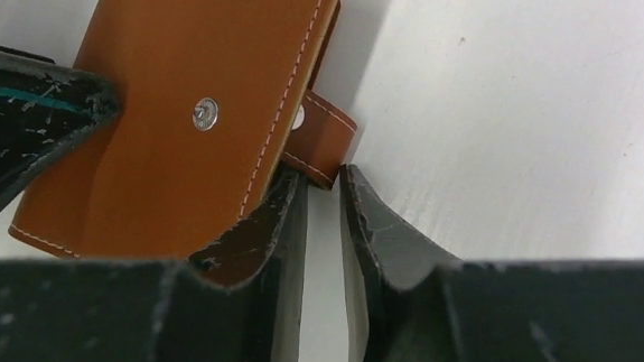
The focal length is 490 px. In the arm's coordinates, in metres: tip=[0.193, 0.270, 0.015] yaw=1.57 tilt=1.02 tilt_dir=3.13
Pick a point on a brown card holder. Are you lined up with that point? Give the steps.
Brown card holder: pixel (218, 7)
Going straight down, the gripper lands at: (321, 172)
Offset right in the picture ≈ -0.027 m
Offset up in the picture ≈ 0.043 m
Picture right, in the arm's axes = (cos(yaw), sin(yaw)) = (cos(1.57), sin(1.57)) = (0.001, 1.000)
Picture up, in the arm's axes = (-sin(yaw), cos(yaw)) = (-1.000, 0.001)
Move = offset right · picture right + offset up · picture up = -0.027 · (0.001, 1.000) + 0.043 · (-1.000, 0.001) = (-0.043, -0.027) m
Target = tip + move = (0.193, 0.270) + (-0.043, -0.027) = (0.150, 0.243) m
Distance to move = √((-0.043)² + (-0.027)²) = 0.051 m
Lined up (within 0.02 m)? 0.051 ≥ 0.02, so no
